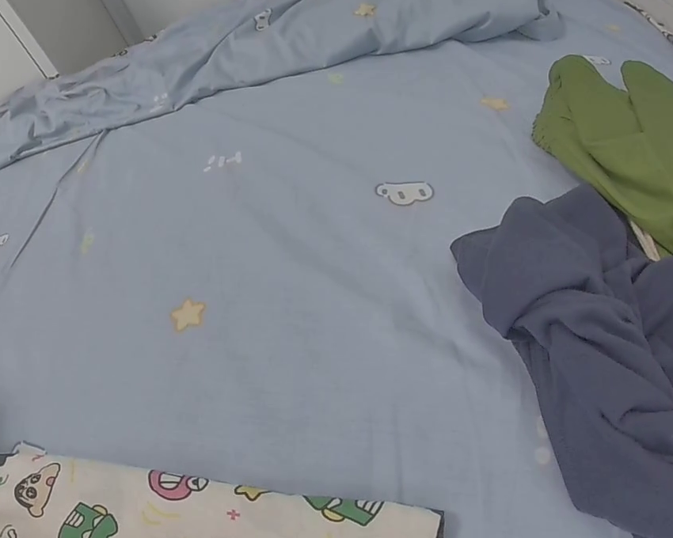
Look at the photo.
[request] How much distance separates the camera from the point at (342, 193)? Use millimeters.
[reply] It's 425 millimeters away.
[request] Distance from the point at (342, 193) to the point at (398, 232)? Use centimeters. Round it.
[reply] I get 8 centimeters.
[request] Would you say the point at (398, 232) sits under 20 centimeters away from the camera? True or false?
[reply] false
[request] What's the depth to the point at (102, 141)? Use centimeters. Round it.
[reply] 67 centimeters, roughly.
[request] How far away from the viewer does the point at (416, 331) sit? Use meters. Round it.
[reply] The camera is 0.30 meters from the point at (416, 331).
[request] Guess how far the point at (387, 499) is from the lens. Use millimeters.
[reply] I'd estimate 226 millimeters.
